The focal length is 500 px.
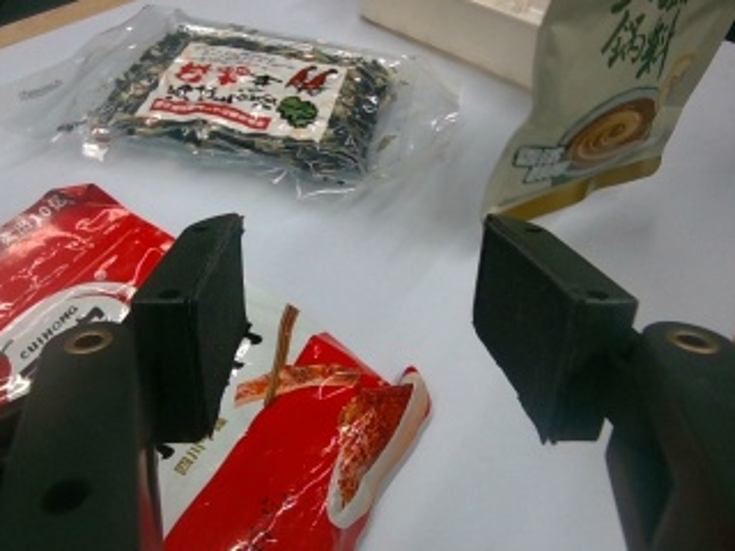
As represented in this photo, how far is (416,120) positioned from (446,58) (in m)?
0.13

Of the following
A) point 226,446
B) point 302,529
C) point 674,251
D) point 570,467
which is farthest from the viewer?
point 674,251

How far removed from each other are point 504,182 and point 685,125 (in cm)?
22.9

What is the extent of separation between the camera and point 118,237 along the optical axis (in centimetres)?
24.0

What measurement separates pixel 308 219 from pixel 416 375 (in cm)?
11.3

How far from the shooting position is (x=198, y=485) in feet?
0.56

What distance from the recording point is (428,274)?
266 millimetres

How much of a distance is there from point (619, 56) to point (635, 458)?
0.690 feet

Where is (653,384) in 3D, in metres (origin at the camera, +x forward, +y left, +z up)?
(0.071, -0.039, -0.015)

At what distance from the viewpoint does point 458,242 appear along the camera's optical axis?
11.18 inches

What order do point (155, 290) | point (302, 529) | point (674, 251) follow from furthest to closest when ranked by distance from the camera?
point (674, 251) → point (302, 529) → point (155, 290)

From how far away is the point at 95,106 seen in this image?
29.9 cm

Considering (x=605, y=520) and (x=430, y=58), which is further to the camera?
(x=430, y=58)

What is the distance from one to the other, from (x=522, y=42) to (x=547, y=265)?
1.097 ft

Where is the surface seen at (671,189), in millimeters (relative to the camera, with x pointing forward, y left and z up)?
(342, -199, 57)

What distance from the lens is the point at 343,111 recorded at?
324 millimetres

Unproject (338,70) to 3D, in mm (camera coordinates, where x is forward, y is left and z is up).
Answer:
(358, 21, 149)

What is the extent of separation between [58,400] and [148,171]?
0.844 ft

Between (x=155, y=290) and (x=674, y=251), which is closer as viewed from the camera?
(x=155, y=290)

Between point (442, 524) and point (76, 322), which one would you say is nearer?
point (442, 524)

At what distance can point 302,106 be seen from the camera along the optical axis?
0.32 m

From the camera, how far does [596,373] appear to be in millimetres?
84

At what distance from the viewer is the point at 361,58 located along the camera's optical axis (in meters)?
0.38
